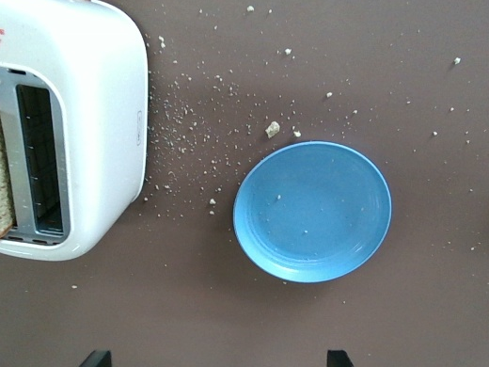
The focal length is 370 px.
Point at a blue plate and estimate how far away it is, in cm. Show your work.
Location: (312, 215)
Edges: (233, 211), (390, 211)
Size in pixels = 390 − 233 = 157 px
Physical size ≈ 19.6 cm
Depth = focal length × physical size / size in pixels = 370 × 19.6 / 157 = 46.2 cm
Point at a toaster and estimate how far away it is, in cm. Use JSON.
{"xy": [59, 55], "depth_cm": 25.7}
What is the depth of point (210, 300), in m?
0.557
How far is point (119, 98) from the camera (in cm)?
32.8
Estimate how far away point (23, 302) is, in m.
0.571
